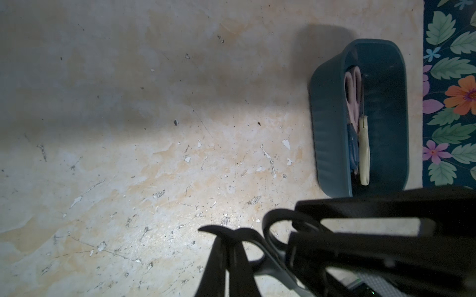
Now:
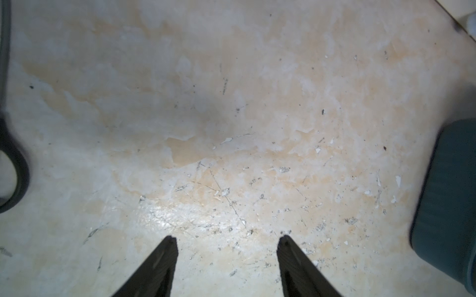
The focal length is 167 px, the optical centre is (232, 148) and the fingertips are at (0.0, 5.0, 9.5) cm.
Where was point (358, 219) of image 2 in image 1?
[260, 195]
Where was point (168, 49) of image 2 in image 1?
out of view
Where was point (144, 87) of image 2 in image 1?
out of view
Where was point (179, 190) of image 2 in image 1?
[44, 272]
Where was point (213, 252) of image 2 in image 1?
out of view
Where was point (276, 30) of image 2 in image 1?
[76, 70]
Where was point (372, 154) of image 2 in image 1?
[248, 134]
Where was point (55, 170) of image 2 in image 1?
out of view
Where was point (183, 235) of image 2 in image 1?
out of view
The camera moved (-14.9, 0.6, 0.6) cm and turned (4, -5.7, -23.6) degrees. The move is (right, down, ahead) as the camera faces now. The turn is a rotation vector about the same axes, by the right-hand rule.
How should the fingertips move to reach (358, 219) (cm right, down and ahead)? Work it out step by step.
Match in image 1: (260, 195)
Lens distortion: small
Without the rotation = (260, 195) rotated by (-4, 5.7, 23.6) degrees = (253, 220)
Disparity in x = 253 - 358 = -105 px
Pixels from centre = 253 - 232 = 21 px
Depth = (focal length * move right - pixels from centre * move ahead) / disparity = (167 * (-14.9) - 21 * 0.6) / (-105) = (-2488.3 - 12.6) / (-105) = -2500.9 / (-105) = 23.8 cm
Right of the camera ≈ 18.1 cm
Down from the camera ≈ 9.5 cm
Offset = (right, down, depth) - fingertips = (18.1, 9.5, 23.8) - (0.0, 5.0, 9.5) = (18.1, 4.5, 14.3) cm
Between the fingers? no
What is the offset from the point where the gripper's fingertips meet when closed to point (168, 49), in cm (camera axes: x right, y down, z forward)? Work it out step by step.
Match in image 1: out of view, so can't triangulate
Depth ≈ 15.8 cm
Right of the camera ≈ -6.1 cm
Down from the camera ≈ -8.8 cm
Offset = (right, down, depth) - fingertips = (-6.1, -8.8, 15.8) - (0.0, 5.0, 9.5) = (-6.1, -13.8, 6.3) cm
Between the fingers? no
